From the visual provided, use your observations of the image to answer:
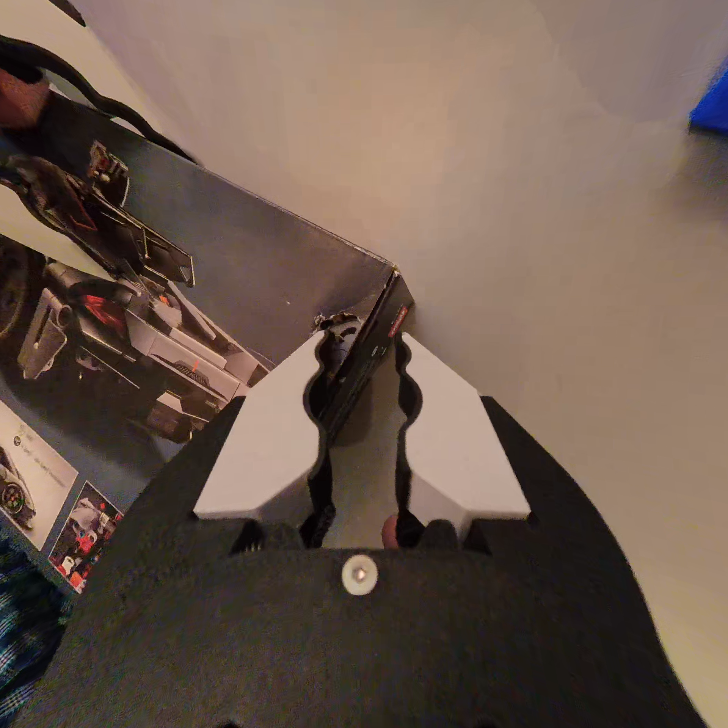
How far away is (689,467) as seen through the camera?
6.29 inches

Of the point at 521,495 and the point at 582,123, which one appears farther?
the point at 582,123

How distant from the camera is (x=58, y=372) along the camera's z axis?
186 millimetres

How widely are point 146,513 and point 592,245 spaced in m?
0.22

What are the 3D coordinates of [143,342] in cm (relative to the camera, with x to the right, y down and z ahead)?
(-12.2, -1.2, 16.9)

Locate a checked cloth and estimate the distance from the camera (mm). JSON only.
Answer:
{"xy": [19, 638], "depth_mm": 259}

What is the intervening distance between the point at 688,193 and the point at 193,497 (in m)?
0.25

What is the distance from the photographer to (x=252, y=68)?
22.4cm

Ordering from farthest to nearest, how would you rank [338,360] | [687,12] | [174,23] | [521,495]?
[174,23] > [687,12] > [338,360] > [521,495]

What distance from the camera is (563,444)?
0.18 m

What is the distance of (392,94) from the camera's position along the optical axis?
0.649ft

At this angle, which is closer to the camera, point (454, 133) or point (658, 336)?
point (658, 336)

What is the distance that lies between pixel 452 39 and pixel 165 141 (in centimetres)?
18.1

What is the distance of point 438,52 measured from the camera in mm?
190

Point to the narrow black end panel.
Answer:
[374, 350]

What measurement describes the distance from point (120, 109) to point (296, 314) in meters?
0.14

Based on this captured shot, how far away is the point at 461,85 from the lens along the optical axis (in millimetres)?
187

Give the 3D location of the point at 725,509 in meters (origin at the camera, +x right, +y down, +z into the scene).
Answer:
(0.185, 0.074, 0.156)

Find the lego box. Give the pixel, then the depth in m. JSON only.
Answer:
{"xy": [244, 252], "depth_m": 0.151}

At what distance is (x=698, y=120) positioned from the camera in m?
0.15
